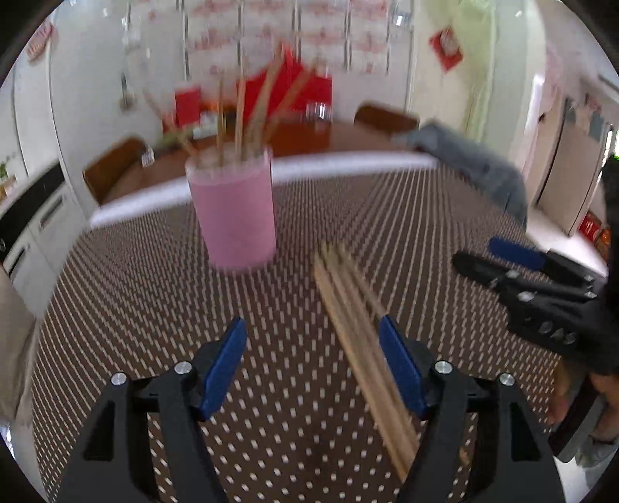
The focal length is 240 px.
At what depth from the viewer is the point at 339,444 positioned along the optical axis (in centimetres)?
14.3

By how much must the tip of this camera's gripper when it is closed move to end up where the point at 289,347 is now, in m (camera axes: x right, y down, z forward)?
(-0.020, 0.046, 0.077)

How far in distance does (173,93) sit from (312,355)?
1.287 metres

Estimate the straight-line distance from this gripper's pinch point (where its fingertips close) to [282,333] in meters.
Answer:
0.098

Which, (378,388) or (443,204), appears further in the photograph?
(443,204)

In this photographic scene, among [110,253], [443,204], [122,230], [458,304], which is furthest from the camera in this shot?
[443,204]

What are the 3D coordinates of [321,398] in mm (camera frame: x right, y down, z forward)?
(8, 115, 173)

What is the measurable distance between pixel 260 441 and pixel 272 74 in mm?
348

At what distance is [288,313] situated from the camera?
0.233 metres

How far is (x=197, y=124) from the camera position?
826mm

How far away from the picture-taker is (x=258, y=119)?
213 millimetres

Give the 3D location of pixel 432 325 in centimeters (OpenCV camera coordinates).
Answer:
(12.6, 6.9, 21.8)

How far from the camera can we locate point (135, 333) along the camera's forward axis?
0.199m

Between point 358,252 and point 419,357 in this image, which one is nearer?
point 419,357

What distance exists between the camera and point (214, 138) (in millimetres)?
703

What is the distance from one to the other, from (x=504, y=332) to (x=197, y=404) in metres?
0.298

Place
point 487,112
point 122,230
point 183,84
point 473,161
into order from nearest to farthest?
point 122,230, point 473,161, point 183,84, point 487,112

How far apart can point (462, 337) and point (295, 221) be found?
10.47 inches

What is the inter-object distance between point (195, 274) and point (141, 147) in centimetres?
88.6

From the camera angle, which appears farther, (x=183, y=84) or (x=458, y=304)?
(x=183, y=84)

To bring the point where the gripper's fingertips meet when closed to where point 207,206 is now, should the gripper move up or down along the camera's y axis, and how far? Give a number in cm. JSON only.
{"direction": "up", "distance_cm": 8.7}

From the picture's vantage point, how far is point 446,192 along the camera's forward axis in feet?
1.443

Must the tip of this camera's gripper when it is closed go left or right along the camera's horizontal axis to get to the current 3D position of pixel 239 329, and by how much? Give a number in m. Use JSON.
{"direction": "left", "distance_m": 0.033}

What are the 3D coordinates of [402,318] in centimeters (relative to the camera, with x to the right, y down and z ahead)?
(9.4, 6.1, 22.7)

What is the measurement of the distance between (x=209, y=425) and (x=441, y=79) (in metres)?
2.149

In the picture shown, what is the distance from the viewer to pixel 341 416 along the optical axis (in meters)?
0.161

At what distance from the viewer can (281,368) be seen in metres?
0.191
